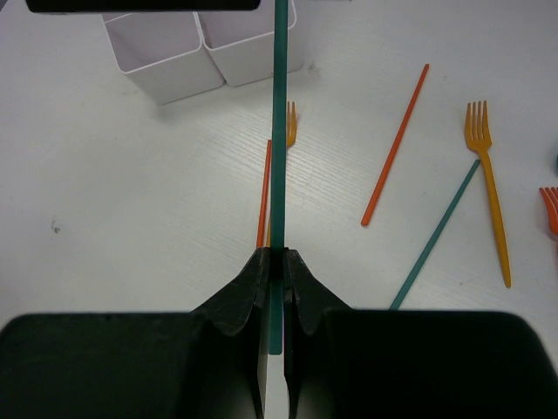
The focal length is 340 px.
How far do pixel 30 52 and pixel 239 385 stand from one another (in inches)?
23.15

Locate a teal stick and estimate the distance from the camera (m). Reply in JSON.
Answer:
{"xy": [436, 231], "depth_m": 0.325}

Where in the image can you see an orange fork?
(291, 123)

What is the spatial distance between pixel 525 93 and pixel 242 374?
40.2 centimetres

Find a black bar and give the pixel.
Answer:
(144, 5)

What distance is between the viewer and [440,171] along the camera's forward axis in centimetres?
33.9

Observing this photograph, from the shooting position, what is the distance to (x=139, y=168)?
403mm

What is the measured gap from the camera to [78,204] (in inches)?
16.06

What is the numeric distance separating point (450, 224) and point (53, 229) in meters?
0.441

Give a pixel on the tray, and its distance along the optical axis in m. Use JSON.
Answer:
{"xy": [166, 66], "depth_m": 0.349}

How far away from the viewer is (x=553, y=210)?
0.306 meters

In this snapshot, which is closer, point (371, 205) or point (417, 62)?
point (371, 205)

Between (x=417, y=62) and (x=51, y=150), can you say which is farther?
(x=51, y=150)

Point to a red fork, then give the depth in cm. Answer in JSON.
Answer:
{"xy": [551, 209], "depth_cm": 30.7}

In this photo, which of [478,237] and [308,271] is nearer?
[308,271]

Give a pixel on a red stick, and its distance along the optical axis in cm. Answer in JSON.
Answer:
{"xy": [263, 191], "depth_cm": 36.6}

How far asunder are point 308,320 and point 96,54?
507 millimetres

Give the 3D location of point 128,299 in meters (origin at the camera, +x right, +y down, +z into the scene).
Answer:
(-0.160, 0.100, 0.371)

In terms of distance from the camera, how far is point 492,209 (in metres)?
0.319

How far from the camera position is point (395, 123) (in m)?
0.357

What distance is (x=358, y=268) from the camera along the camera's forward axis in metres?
0.334

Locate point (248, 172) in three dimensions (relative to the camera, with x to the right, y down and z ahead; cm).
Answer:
(-3.0, -3.9, 37.6)

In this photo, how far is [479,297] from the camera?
30.9 cm
